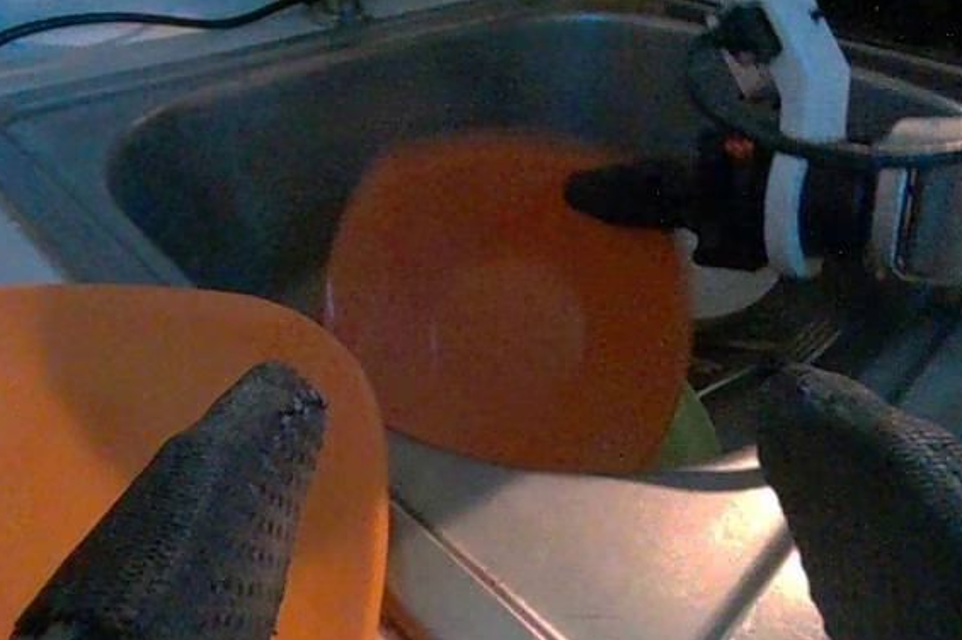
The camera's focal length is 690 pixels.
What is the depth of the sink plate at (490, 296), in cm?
28.2
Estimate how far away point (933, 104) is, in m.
0.44
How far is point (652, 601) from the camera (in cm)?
16.3
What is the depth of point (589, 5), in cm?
54.9
